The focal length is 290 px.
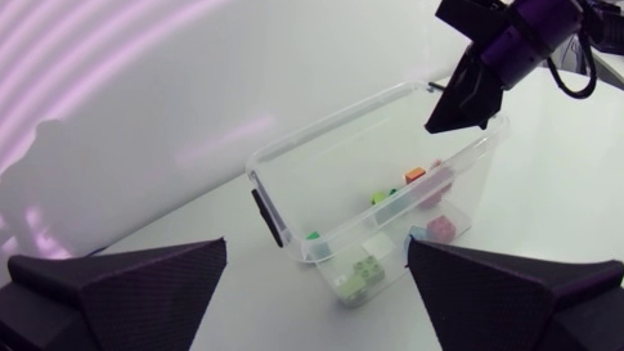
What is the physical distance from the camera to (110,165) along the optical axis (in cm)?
53.1

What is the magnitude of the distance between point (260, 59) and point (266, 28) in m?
0.07

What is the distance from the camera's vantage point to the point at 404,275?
1.196ft

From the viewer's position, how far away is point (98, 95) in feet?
1.50

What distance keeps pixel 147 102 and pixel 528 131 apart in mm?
806

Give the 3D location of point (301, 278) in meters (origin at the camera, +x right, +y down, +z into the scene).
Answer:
(-0.015, 0.151, 0.409)

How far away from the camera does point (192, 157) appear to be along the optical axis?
61.2 centimetres

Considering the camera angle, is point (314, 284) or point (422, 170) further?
point (422, 170)

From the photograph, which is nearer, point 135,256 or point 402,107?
point 135,256

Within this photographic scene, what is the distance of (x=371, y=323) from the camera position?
0.33 meters

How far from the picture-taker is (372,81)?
0.72 meters

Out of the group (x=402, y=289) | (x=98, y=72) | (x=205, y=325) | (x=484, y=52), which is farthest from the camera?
(x=98, y=72)

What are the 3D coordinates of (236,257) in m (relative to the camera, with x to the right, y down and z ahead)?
(-0.130, 0.141, 0.472)

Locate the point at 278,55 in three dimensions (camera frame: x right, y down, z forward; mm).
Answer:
(-73, -257, 589)

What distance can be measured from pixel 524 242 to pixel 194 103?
0.64 meters

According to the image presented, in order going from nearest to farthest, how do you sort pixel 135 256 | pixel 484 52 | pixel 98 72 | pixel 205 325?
1. pixel 135 256
2. pixel 484 52
3. pixel 205 325
4. pixel 98 72

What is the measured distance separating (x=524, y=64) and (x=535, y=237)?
279 mm

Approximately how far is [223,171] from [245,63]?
0.25 m

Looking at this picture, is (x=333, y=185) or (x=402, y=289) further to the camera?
(x=333, y=185)

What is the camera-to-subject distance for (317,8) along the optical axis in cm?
56.8

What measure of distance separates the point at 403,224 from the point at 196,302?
9.33 inches

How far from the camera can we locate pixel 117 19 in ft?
1.34

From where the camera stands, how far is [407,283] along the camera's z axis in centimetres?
35.3
